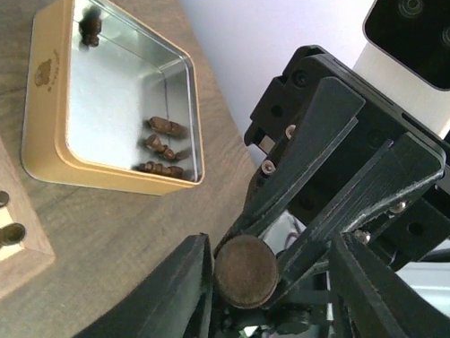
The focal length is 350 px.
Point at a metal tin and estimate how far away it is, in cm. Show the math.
Location: (92, 96)
Opposite edges: (109, 188), (127, 13)
Span in pixels = √((127 - 109)² + (188 - 13)²) = 176 px
Actual span ≈ 19.3 cm
Depth = focal length · actual span / span in pixels = 350 · 19.3 / 176 = 38.4 cm
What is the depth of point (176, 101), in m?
0.48
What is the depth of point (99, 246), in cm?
33.4
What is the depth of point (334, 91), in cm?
13.5
